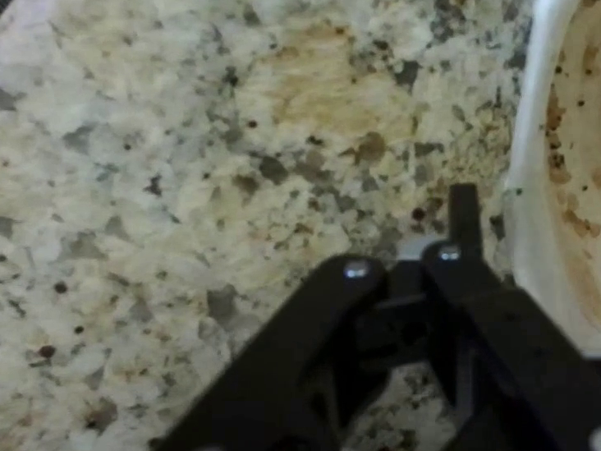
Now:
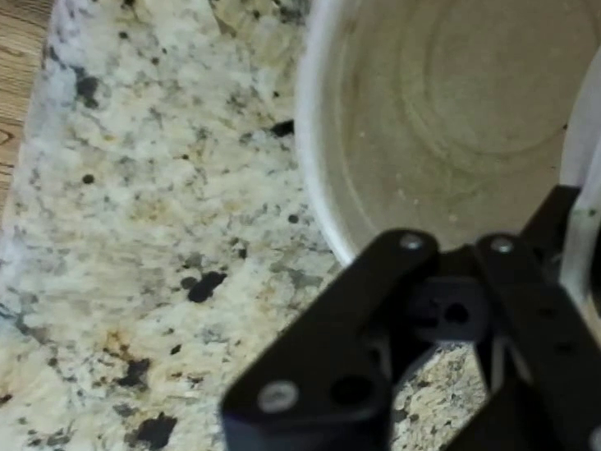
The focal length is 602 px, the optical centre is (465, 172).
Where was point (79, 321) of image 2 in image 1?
out of view
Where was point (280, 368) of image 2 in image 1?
on the gripper
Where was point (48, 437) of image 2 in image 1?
out of view
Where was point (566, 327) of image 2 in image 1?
on the gripper
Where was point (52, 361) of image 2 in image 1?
out of view
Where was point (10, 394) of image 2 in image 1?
out of view
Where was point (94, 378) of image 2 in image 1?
out of view
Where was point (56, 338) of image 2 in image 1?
out of view
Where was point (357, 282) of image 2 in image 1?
on the gripper
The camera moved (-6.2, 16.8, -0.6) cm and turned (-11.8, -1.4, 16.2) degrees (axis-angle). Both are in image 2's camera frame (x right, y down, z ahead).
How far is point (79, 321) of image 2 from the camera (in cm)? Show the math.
Same point in image 1: out of view, so can't triangulate
Depth ≈ 24.0 cm
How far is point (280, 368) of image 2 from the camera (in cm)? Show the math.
Same point in image 1: it moves with the camera, so can't triangulate
Depth ≈ 9.0 cm
